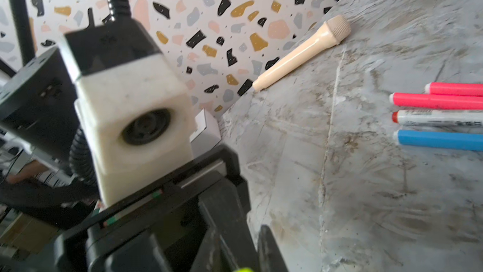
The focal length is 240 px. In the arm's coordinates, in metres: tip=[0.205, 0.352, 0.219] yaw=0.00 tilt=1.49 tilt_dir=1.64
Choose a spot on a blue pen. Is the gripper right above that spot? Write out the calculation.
Blue pen: pixel (458, 141)
Going straight down, the gripper lands at: (240, 239)
Gap right in the picture ≈ 0.125 m
Gap up in the picture ≈ 0.126 m
Picture right, in the arm's axes = (cos(yaw), sin(yaw)) = (cos(0.00), sin(0.00)) = (1.000, 0.000)
Picture up, in the arm's axes = (-sin(yaw), cos(yaw)) = (0.000, 1.000)
Move = gap right * picture right + gap up * picture up = 0.125 * (1.000, 0.000) + 0.126 * (0.000, 1.000) = (0.125, 0.126) m
New position = tip + move = (0.205, 0.352) + (0.125, 0.126) = (0.330, 0.478) m
Distance to move = sqrt(0.125^2 + 0.126^2) = 0.177 m
Lined up (within 0.02 m)? 0.177 >= 0.02, so no
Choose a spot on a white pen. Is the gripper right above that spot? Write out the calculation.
White pen: pixel (465, 118)
Going straight down, the gripper lands at: (240, 239)
Gap right in the picture ≈ 0.143 m
Gap up in the picture ≈ 0.142 m
Picture right, in the arm's axes = (cos(yaw), sin(yaw)) = (cos(0.00), sin(0.00)) = (1.000, 0.000)
Picture up, in the arm's axes = (-sin(yaw), cos(yaw)) = (0.000, 1.000)
Move = gap right * picture right + gap up * picture up = 0.143 * (1.000, 0.000) + 0.142 * (0.000, 1.000) = (0.143, 0.142) m
New position = tip + move = (0.205, 0.352) + (0.143, 0.142) = (0.348, 0.494) m
Distance to move = sqrt(0.143^2 + 0.142^2) = 0.202 m
Lined up (within 0.02 m)? 0.202 >= 0.02, so no
